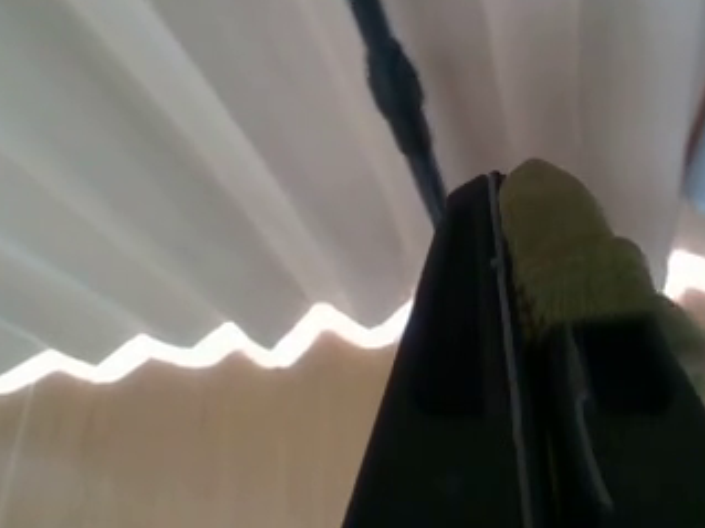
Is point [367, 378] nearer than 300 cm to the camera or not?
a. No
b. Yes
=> b
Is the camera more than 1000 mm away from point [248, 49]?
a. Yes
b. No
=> b
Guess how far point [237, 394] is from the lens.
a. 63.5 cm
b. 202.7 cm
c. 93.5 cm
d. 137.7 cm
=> d
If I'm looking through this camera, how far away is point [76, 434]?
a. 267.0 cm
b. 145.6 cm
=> b
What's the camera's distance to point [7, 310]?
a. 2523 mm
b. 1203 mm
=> b
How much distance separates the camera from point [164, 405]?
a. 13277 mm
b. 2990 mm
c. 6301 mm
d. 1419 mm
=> d
